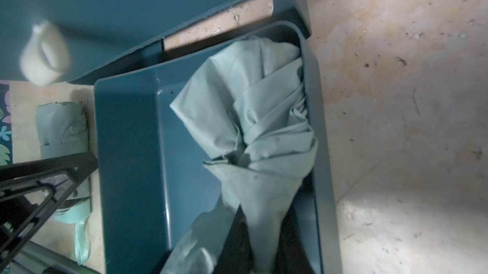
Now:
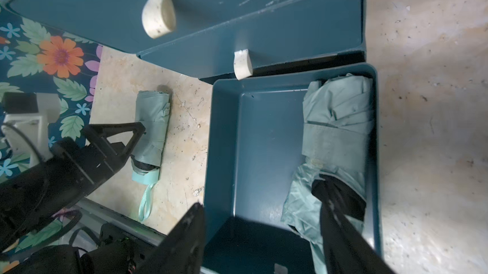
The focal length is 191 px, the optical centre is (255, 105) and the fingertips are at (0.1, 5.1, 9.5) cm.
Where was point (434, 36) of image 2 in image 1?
out of view
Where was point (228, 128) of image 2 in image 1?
[140, 142]
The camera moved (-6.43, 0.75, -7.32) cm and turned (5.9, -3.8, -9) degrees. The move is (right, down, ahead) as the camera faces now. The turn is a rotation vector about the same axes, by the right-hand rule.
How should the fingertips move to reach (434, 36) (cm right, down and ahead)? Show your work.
Same point in image 1: out of view, so can't triangulate
Estimated depth: about 19.0 cm
Right of the camera: about 17.9 cm
Down from the camera: about -6.3 cm
From the fingertips = (right, down, depth) - fingertips = (17.9, -6.3, 19.0) - (0.1, 5.1, 9.5) = (17.8, -11.4, 9.5) cm
Between the fingers? no
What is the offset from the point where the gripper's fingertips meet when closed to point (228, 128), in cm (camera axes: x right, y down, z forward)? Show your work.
Same point in image 1: (140, 142)
Lens distortion: small
Corrected for the turn = (140, 142) rotated by (-5.9, 3.8, 9) degrees = (149, 144)
Parallax in x = 149 - 228 = -79 px
Pixels from centre = 149 - 255 = -106 px
Depth = (focal length * move right - pixels from centre * move ahead) / parallax = (191 * (-6.43) - (-106) * (-7.32)) / (-79) = (-1228.13 - 775.92) / (-79) = -2004.05 / (-79) = 25.4 cm
Right of the camera: about -3.6 cm
Down from the camera: about 2.9 cm
From the fingertips = (right, down, depth) - fingertips = (-3.6, 2.9, 25.4) - (0.1, 5.1, 9.5) = (-3.7, -2.2, 15.9) cm
Between the fingers? no
